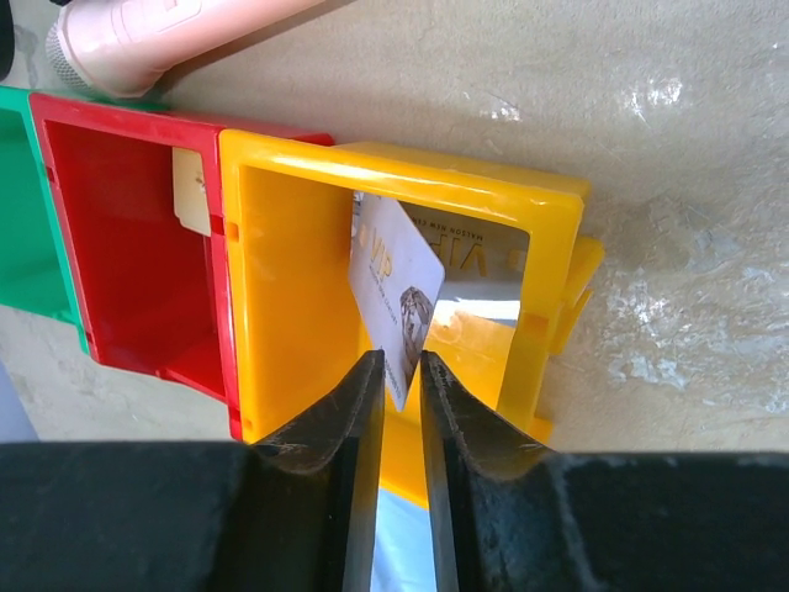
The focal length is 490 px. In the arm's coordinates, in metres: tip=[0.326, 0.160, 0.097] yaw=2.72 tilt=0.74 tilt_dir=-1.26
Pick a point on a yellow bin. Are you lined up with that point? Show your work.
Yellow bin: pixel (289, 190)
Where the gripper would land if it went straight down: (473, 308)
Offset right in the image ≈ -0.060 m
Offset up in the image ≈ 0.046 m
Image right, in the arm's axes = (cos(yaw), sin(yaw)) = (cos(2.72), sin(2.72)) = (-0.912, 0.409)
Image up, in the arm's axes = (-sin(yaw), cos(yaw)) = (-0.409, -0.912)
Move = offset right × image right + offset up × image up = -0.060 × (-0.912, 0.409) + 0.046 × (-0.409, -0.912) = (0.036, -0.066) m
Target = tip + move = (0.326, 0.160) + (0.036, -0.066) = (0.362, 0.094) m
Distance to move = √(0.036² + (-0.066)²) = 0.075 m
Lined up (within 0.02 m)? 0.075 ≥ 0.02, so no
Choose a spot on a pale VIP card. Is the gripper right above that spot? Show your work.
Pale VIP card: pixel (396, 274)
Where the gripper would land if it went straight down: (473, 308)
Offset right in the image ≈ -0.007 m
Offset up in the image ≈ 0.024 m
Image right, in the arm's axes = (cos(yaw), sin(yaw)) = (cos(2.72), sin(2.72)) = (-0.912, 0.409)
Image up, in the arm's axes = (-sin(yaw), cos(yaw)) = (-0.409, -0.912)
Move = offset right × image right + offset up × image up = -0.007 × (-0.912, 0.409) + 0.024 × (-0.409, -0.912) = (-0.003, -0.025) m
Target = tip + move = (0.326, 0.160) + (-0.003, -0.025) = (0.323, 0.135) m
Distance to move = √((-0.003)² + (-0.025)²) = 0.025 m
Lined up (within 0.02 m)? 0.025 ≥ 0.02, so no
